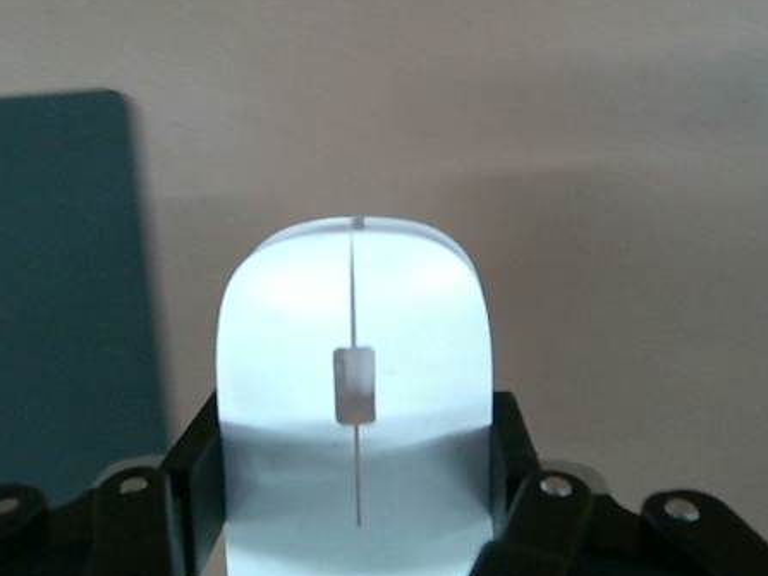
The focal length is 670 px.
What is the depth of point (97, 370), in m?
0.279
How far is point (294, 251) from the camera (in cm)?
13.7
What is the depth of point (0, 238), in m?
0.271
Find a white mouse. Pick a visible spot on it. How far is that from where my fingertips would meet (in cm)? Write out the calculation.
Where the fingertips would meet: pixel (362, 445), depth: about 16.4 cm
White mouse: pixel (354, 382), depth: about 13.8 cm
Forward = object depth - fingertip depth = 13.8 - 16.4 = -2.6 cm
Right of the fingertips: about 0.0 cm
Down from the fingertips: about -2.3 cm
Total distance = sqrt(forward^2 + right^2 + down^2) = sqrt((-2.6)^2 + 0.0^2 + (-2.3)^2) = 3.5 cm
